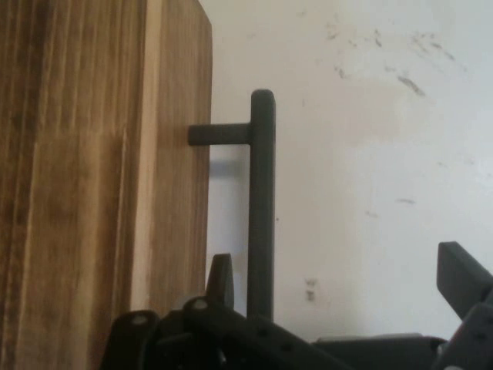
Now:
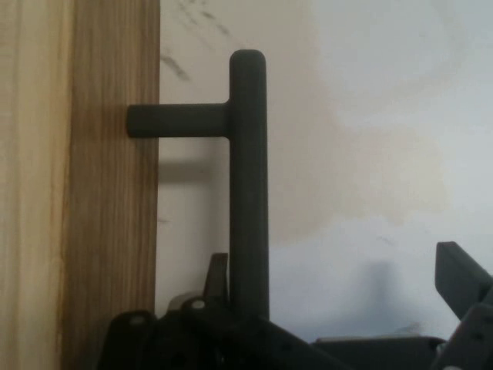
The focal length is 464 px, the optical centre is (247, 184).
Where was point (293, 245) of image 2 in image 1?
out of view
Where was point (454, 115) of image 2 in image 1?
out of view
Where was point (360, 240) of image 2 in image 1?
out of view
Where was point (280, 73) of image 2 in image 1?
out of view
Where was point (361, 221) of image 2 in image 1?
out of view
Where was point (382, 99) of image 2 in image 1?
out of view
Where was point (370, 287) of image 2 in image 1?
out of view
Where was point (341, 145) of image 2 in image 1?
out of view
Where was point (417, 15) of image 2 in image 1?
out of view
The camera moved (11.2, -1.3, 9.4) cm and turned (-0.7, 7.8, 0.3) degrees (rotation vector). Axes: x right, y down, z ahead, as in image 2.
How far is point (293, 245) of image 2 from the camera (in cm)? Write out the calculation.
Same point in image 1: out of view, so can't triangulate
Depth by eye ≈ 24.0 cm
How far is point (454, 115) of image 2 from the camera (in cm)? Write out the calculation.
Same point in image 1: out of view, so can't triangulate
Depth by eye ≈ 24.5 cm
